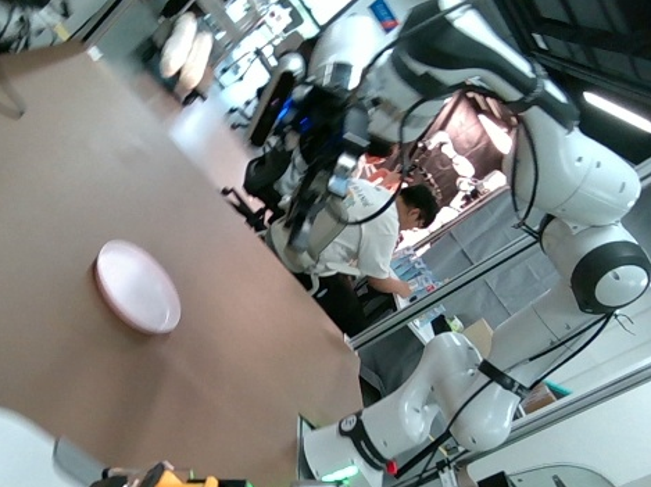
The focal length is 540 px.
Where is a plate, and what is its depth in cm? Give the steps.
Position in the image: (136, 287)
Endpoints: (101, 251), (175, 326)
Span in pixels = √((175 − 101)² + (326 − 251)²) = 105 px
Actual span ≈ 18.8 cm
Distance = focal length × actual span / span in pixels = 540 × 18.8 / 105 = 96.7 cm
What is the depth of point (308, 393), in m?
1.337
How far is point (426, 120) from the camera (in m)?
0.640
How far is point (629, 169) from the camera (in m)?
0.707
